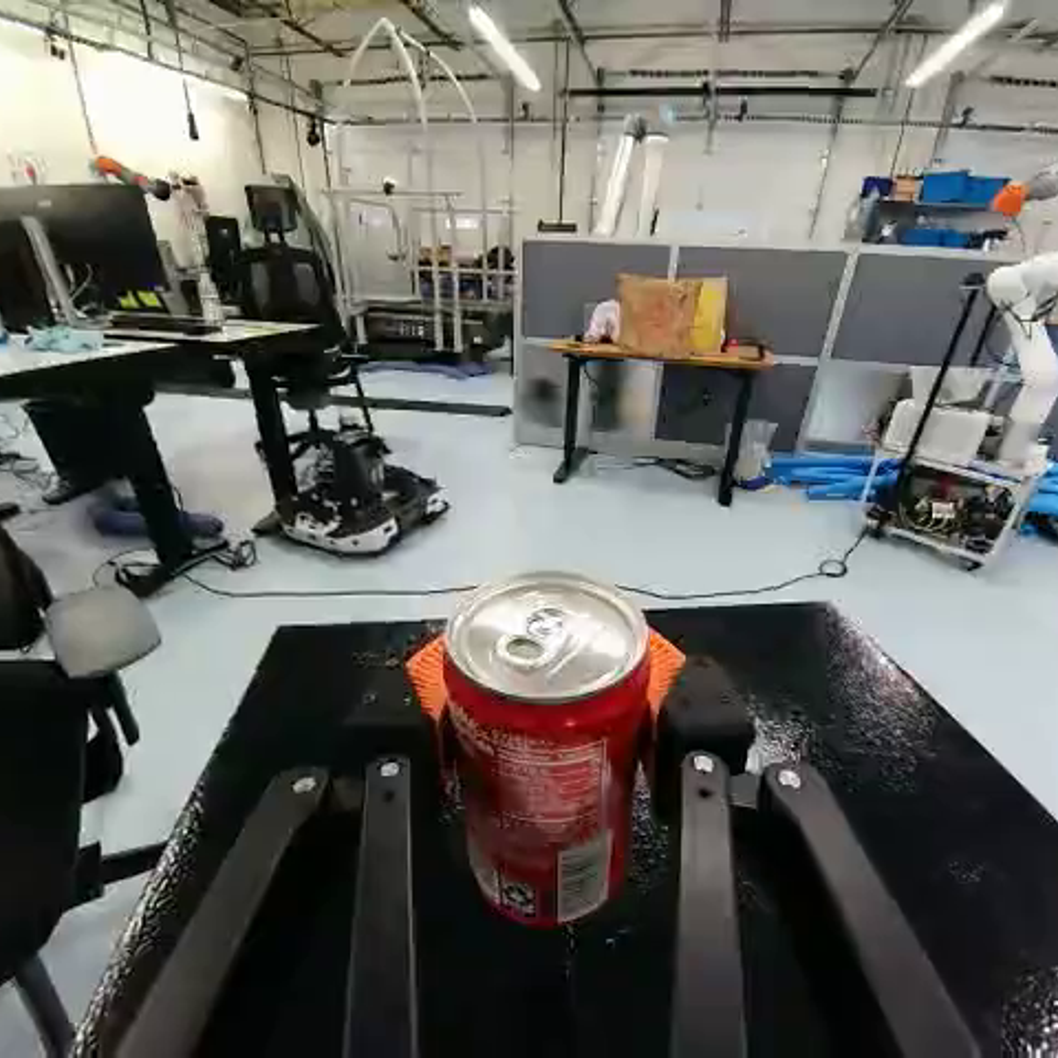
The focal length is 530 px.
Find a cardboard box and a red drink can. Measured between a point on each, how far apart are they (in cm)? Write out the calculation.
Cardboard box: pixel (657, 318), depth ≈ 226.0 cm
Red drink can: pixel (541, 772), depth ≈ 13.6 cm
Offset across the image ≈ 117.1 cm
Depth offset = 226.0 − 13.6 = 212.4 cm
Distance = √(offset across the image² + depth offset²) = √(117.1² + 212.4²) = 242.5 cm
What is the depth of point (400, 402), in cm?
428.4
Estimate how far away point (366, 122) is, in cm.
626.8
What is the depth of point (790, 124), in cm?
598.6
